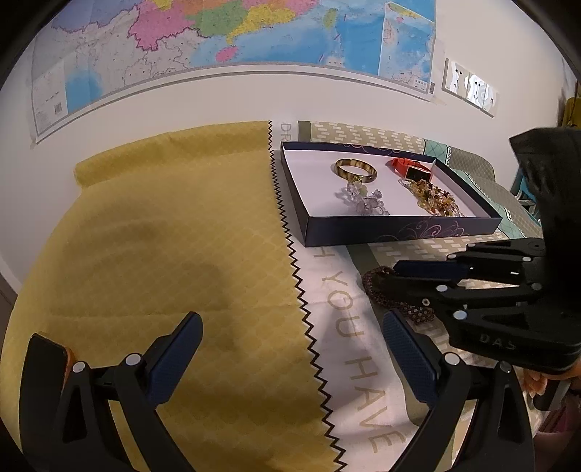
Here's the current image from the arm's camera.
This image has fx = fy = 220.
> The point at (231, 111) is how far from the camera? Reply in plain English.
From the lens, the point at (231, 111) is about 326 millimeters away.
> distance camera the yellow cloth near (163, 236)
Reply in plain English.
The z-distance from the camera to the yellow cloth near (163, 236) is 191 millimeters.
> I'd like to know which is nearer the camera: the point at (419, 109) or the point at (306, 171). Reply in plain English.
Between the point at (419, 109) and the point at (306, 171), the one more in the foreground is the point at (306, 171).
